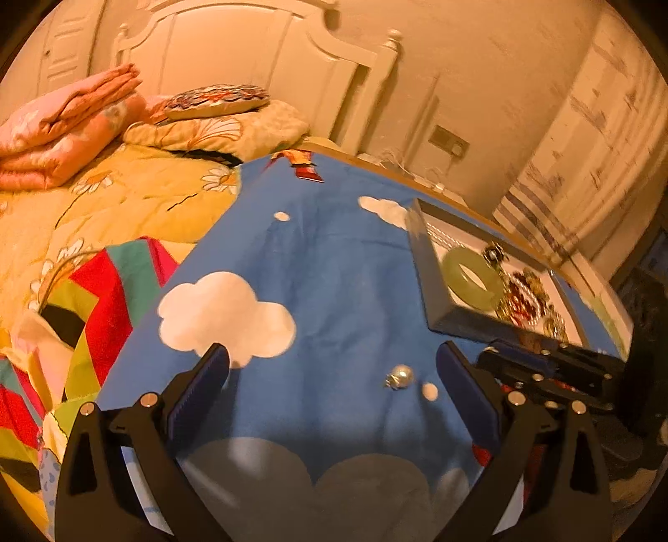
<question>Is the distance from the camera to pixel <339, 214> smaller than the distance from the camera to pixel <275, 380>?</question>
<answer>no</answer>
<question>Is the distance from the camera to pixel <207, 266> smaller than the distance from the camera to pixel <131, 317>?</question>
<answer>yes</answer>
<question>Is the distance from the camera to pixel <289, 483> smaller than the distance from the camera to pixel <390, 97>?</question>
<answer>yes</answer>
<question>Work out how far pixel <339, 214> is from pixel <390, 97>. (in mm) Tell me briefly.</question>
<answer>A straight line from pixel <339, 214> to pixel <390, 97> would be 912 millimetres long.</answer>
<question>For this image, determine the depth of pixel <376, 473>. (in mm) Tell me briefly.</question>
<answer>The depth of pixel <376, 473> is 101 millimetres.</answer>
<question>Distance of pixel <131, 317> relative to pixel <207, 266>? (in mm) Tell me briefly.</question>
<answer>distance from pixel <207, 266> to pixel <131, 317> is roughly 165 millimetres</answer>
